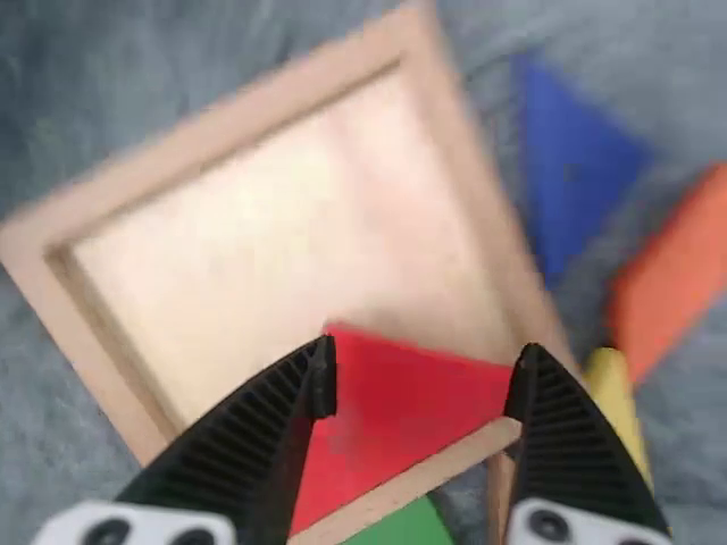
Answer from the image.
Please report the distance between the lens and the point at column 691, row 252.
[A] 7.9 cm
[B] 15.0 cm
B
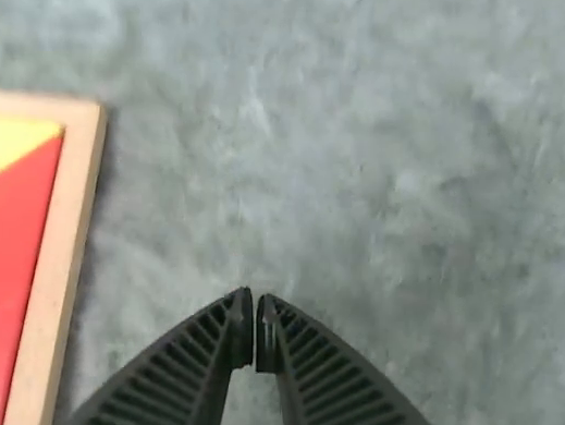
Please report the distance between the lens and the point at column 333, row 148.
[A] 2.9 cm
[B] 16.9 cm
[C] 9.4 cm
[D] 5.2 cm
B
